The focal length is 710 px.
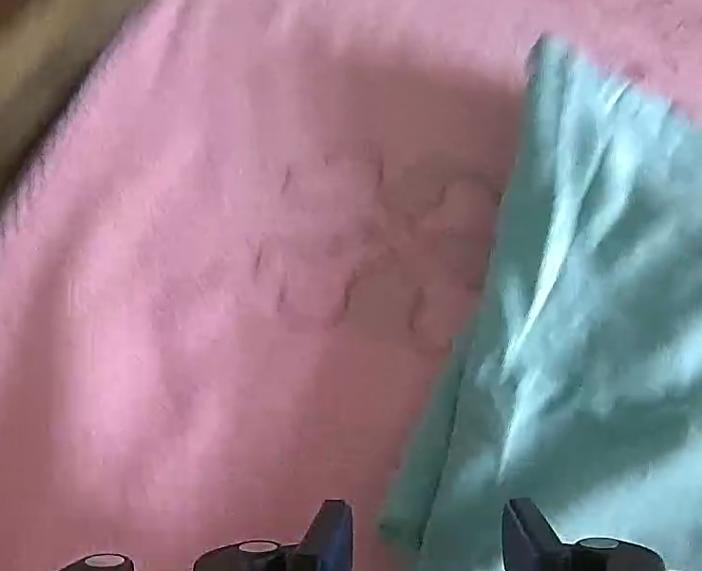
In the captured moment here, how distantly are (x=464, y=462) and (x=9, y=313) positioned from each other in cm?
14.1

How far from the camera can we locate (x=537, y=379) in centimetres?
20.3

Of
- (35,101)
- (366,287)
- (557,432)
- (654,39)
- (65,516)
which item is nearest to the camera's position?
(65,516)

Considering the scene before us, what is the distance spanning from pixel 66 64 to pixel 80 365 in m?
0.140

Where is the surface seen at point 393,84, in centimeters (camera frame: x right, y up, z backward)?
(1.6, 8.1, -27.4)

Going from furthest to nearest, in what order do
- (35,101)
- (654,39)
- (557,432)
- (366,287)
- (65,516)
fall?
(654,39) > (35,101) > (366,287) > (557,432) > (65,516)

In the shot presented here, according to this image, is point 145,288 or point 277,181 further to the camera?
point 277,181

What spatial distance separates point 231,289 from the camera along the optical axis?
0.214m

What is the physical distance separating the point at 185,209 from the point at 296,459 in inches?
3.59

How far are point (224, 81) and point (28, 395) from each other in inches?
5.48

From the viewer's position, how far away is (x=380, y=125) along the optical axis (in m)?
0.261

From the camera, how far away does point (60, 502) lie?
0.563 ft

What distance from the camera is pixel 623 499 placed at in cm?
18.5

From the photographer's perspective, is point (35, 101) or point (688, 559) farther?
point (35, 101)

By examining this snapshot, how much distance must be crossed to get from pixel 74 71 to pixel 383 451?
0.198 meters

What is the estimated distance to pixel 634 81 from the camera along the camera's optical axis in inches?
12.05

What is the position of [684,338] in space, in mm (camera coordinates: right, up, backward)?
(113, -17, -221)

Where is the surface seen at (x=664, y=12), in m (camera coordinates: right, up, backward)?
(0.171, 0.158, -0.350)

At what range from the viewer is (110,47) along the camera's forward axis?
10.91 inches

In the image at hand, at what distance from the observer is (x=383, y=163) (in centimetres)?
25.1

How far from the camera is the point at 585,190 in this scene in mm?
243

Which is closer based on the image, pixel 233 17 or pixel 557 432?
pixel 557 432

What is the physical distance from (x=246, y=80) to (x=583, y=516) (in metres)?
0.196
